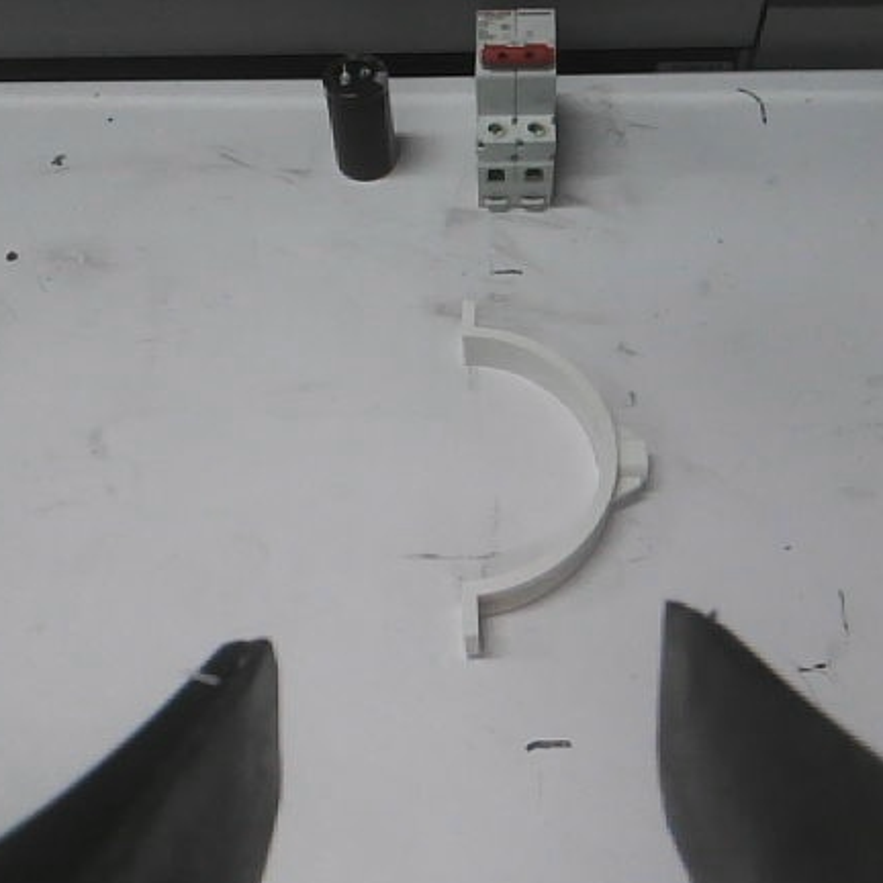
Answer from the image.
<question>How big is the sideways gap from the hand to the breaker, and which way?</question>
<answer>right: 0.8 inches</answer>
<question>How far must you still advance to be level with the breaker?</question>
<answer>14.8 inches</answer>
